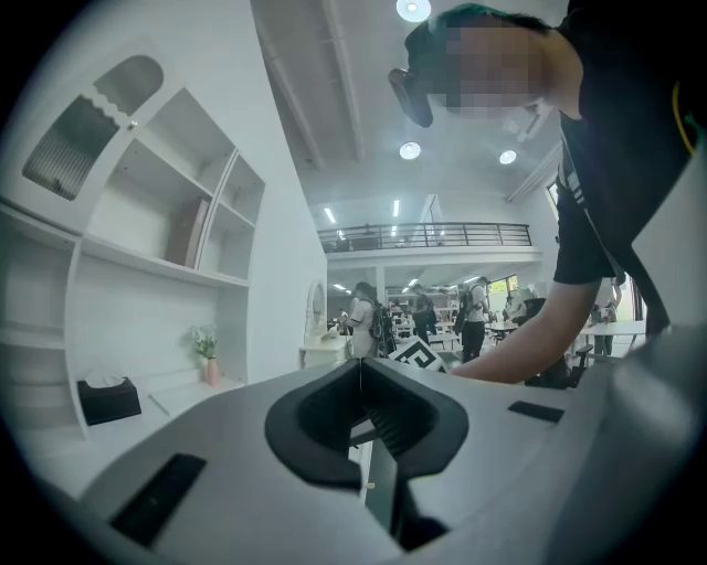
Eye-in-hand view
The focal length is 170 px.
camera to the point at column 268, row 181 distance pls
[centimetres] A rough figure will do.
Depth: 133 cm.
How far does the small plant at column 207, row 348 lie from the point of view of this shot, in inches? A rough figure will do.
The depth is 23 in.
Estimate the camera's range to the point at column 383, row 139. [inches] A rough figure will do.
Close to 153 in.
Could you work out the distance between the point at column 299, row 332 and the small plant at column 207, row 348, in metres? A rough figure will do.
Straight line: 1.34 m.
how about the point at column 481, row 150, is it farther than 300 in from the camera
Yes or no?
no
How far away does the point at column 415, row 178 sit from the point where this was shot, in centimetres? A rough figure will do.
Close to 461 cm.
